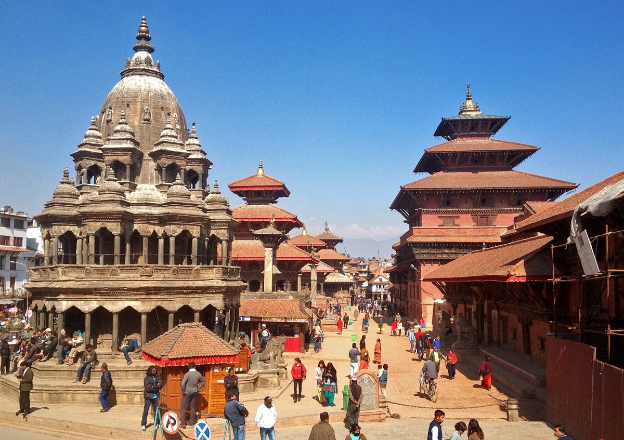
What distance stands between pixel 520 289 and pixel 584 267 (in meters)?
7.44

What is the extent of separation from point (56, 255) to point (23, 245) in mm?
43200

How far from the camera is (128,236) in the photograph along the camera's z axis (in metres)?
25.8

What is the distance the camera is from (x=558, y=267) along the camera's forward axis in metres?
19.5

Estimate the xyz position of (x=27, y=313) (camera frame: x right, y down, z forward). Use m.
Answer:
(-17.02, 5.61, 30.98)

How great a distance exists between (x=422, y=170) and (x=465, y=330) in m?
28.3

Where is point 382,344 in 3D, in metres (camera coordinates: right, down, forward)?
(4.91, 8.66, 36.03)

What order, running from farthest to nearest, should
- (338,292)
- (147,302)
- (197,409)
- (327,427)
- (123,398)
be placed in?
(338,292) > (147,302) > (123,398) > (197,409) > (327,427)

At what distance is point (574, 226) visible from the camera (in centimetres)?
1526

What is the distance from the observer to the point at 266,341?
84.4ft

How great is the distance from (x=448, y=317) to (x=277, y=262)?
15.2m

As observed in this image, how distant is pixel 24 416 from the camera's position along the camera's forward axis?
663 inches

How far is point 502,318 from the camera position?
2769 cm

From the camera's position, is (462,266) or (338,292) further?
(338,292)

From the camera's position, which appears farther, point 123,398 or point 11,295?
point 11,295

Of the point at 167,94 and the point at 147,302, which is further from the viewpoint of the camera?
the point at 167,94

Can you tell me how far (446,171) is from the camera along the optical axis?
50750 mm

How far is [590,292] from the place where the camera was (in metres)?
16.5

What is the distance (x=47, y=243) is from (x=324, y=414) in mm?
21830

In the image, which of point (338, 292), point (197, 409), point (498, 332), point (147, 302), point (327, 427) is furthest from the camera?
point (338, 292)

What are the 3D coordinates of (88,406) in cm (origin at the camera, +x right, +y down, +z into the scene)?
(-807, 673, 1866)

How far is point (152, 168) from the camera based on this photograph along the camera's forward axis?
3027 cm

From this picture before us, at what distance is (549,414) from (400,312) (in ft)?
129
